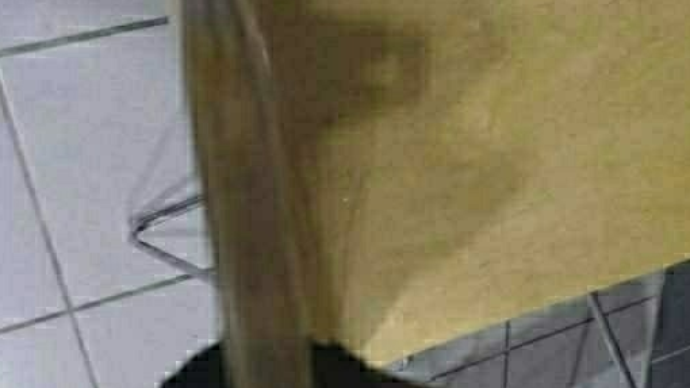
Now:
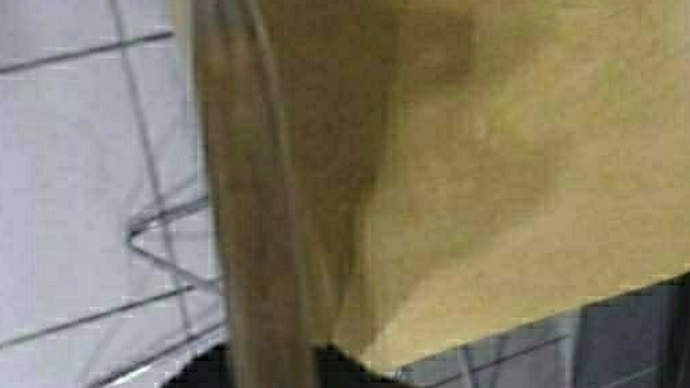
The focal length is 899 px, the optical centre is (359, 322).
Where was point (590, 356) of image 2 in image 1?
[670, 315]
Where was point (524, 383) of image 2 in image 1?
[608, 341]
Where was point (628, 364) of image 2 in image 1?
out of view
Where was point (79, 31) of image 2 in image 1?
out of view
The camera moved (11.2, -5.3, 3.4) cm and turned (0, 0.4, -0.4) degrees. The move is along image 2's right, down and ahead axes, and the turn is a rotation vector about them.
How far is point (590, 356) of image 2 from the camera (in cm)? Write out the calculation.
In image 1: (670, 315)
Lens distortion: small
Corrected for the turn = (670, 315) rotated by (0, -0.4, 0.4) degrees = (663, 317)
Disparity in x = 663 − 590 = 73 px
Pixels from centre = 663 − 359 = 304 px
Depth = (focal length × move right − pixels from centre × move ahead) ÷ disparity = (899 × 11.2 − 304 × 3.4) ÷ 73 = (10068.8 − 1033.6) ÷ 73 = 9035.2 ÷ 73 = 123.8 cm
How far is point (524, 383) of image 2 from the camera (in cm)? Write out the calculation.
In image 1: (608, 341)
Lens distortion: small
Corrected for the turn = (608, 341) rotated by (0, -0.4, 0.4) degrees = (601, 343)
Disparity in x = 601 − 524 = 77 px
Pixels from centre = 601 − 359 = 242 px
Depth = (focal length × move right − pixels from centre × move ahead) ÷ disparity = (899 × 11.2 − 242 × 3.4) ÷ 77 = (10068.8 − 822.8) ÷ 77 = 9246 ÷ 77 = 120.1 cm
